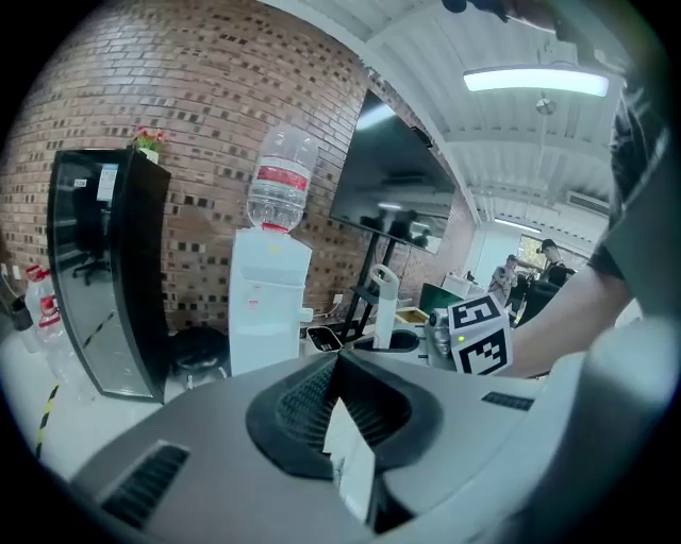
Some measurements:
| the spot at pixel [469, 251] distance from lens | 181.5 inches. |
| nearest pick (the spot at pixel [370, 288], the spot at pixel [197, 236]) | The spot at pixel [197, 236]. |
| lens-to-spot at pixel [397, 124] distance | 30.1 inches. |
